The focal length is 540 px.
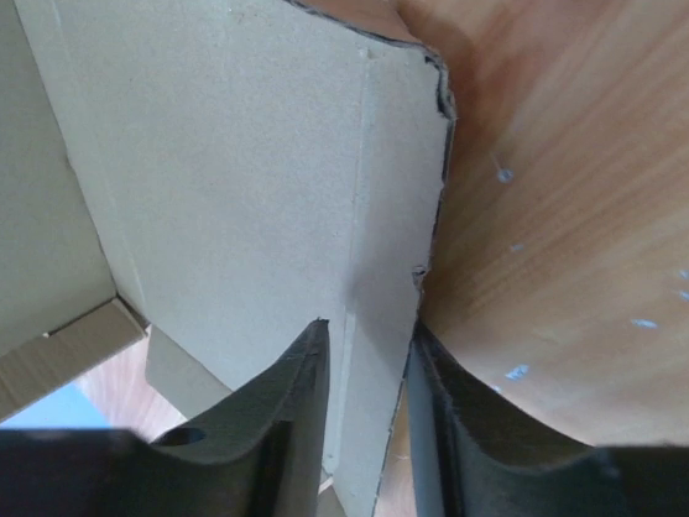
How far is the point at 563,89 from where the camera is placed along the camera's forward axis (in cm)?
8.8

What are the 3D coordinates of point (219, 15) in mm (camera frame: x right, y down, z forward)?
(-29, -57, 128)

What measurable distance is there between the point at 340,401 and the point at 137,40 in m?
0.13

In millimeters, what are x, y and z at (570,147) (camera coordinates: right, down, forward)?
(40, -20, 93)

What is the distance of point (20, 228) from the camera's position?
23.8cm

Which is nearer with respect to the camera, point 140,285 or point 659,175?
point 659,175

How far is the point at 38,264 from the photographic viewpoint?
0.832ft

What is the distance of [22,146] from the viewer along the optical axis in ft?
0.72

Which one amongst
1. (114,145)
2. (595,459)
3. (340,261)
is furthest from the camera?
(114,145)

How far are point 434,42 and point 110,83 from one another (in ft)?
0.41

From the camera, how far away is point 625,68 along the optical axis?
80mm

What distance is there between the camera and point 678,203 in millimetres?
85

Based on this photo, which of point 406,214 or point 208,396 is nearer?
point 406,214

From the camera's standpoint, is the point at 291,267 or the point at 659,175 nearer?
the point at 659,175

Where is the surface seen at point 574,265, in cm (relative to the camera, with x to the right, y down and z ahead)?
(4.6, 0.1, 10.5)

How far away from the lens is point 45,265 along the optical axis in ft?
0.84

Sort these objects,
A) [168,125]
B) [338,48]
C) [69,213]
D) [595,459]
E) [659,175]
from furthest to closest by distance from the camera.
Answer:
[69,213] → [168,125] → [338,48] → [659,175] → [595,459]

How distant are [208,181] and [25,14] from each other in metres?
0.10

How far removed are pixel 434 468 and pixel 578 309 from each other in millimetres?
51

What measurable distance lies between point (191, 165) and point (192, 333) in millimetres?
103

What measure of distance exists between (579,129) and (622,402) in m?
0.06

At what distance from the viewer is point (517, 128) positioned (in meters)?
0.10

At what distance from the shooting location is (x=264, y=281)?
7.10 inches
